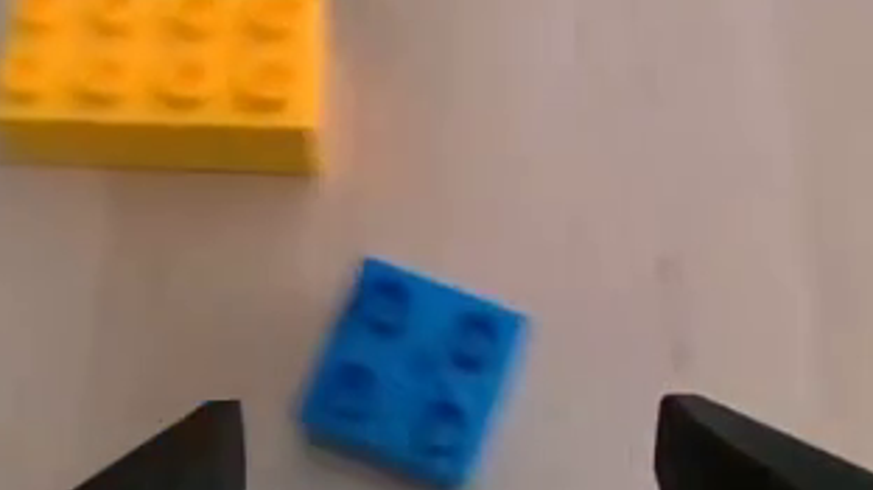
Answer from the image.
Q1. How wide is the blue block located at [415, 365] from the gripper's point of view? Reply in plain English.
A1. Best guess: 3.0 centimetres.

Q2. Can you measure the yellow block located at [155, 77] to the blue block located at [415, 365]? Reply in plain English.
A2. Roughly 7.5 centimetres in a straight line.

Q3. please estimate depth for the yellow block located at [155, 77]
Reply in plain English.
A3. 17.3 centimetres from the camera.

